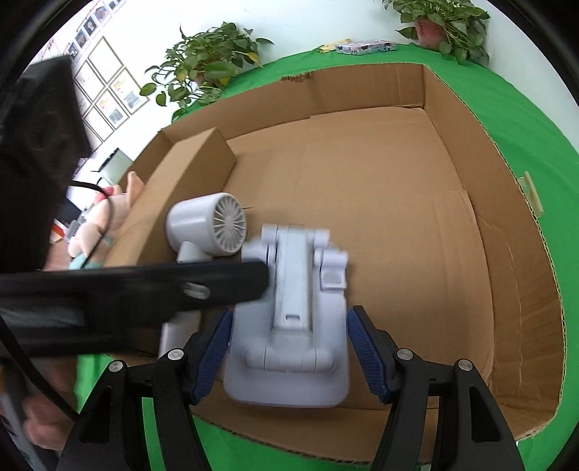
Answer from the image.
Which is at less depth: point (222, 73) or point (191, 250)? -> point (191, 250)
What distance is point (282, 93) from the camera at? -> 25.3 centimeters
I'm wondering how far point (222, 73) is from point (320, 146). -> 73.7 centimeters
Check whether the distance from the camera to point (458, 160) exceeds 37 centimeters. Answer yes or no. -> no
Need to know how much deeper point (320, 146) is than point (270, 345). -> 13.5 centimeters
What's the 3D distance point (270, 345) to point (257, 375)? -> 1.9 centimeters
